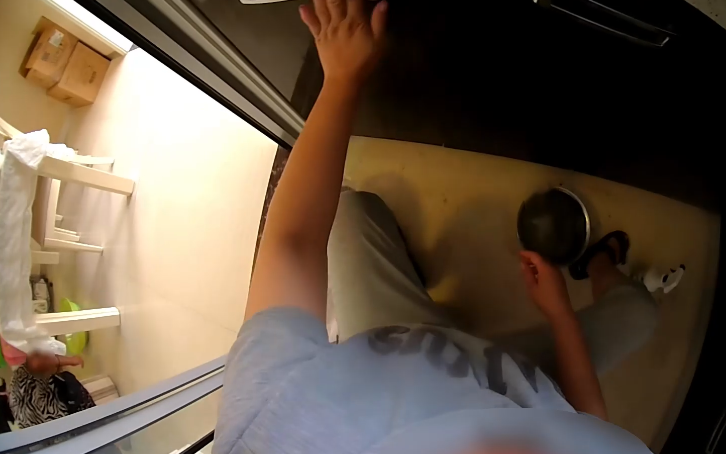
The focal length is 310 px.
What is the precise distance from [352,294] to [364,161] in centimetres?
55.6

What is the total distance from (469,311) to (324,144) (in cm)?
72.1

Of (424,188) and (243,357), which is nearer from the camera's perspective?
(243,357)

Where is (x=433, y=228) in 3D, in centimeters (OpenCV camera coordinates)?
(20.6, 0.5, 88.3)

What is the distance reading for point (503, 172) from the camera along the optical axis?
0.84 metres

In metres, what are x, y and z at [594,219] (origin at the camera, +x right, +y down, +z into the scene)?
(0.727, -0.025, 0.772)

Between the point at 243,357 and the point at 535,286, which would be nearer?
the point at 243,357

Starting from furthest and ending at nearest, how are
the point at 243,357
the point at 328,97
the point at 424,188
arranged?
the point at 424,188
the point at 328,97
the point at 243,357

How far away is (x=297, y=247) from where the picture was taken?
0.30 meters

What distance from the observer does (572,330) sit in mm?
357

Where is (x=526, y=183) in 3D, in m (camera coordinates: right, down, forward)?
(0.480, -0.131, 0.813)

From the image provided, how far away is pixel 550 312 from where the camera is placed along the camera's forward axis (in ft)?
1.26

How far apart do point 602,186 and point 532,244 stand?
333 millimetres

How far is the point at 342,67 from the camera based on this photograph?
1.063 ft

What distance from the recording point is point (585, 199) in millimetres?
780

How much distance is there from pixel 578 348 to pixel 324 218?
1.299 feet

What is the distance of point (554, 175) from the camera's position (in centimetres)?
80.6

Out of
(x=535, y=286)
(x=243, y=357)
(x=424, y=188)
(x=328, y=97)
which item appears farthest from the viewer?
(x=424, y=188)

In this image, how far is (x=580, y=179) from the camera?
77.9 centimetres

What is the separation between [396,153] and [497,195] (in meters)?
0.33

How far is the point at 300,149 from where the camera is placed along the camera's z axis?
1.075 feet

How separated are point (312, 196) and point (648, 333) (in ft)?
2.02

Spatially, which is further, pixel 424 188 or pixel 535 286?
pixel 424 188
